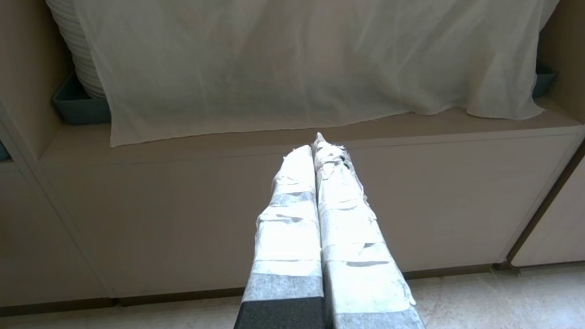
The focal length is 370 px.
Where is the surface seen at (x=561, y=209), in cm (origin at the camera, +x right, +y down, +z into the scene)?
(50.2, 8.4, 68.2)

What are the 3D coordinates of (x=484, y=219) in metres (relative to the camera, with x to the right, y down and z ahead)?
(0.364, 0.106, 0.693)

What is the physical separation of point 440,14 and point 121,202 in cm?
56.3

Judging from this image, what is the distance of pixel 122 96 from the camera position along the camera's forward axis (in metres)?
0.54

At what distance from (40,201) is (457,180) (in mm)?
676

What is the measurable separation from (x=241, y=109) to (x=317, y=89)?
121 millimetres

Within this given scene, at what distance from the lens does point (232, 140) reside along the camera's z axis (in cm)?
54.4

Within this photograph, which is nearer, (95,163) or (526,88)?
(95,163)

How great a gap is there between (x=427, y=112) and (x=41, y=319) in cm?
87.4

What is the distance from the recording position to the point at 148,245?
64.2cm

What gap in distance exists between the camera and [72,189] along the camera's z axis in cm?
54.3

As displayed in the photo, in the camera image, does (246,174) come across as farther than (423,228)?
No

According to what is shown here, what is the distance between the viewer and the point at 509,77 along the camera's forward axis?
1.835 ft

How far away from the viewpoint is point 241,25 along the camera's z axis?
1.673ft

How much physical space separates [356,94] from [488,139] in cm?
21.7

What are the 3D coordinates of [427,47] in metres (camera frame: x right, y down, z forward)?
(0.204, -0.177, 0.558)

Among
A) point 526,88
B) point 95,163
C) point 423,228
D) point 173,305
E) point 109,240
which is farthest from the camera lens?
point 173,305

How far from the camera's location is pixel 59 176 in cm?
52.6

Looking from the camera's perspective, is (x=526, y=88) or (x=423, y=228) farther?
(x=423, y=228)

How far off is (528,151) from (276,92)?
1.370 ft

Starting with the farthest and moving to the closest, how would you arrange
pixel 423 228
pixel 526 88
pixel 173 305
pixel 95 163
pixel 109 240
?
pixel 173 305 → pixel 423 228 → pixel 109 240 → pixel 526 88 → pixel 95 163

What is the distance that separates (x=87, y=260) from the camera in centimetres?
64.9

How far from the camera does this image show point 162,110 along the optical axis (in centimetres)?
55.0
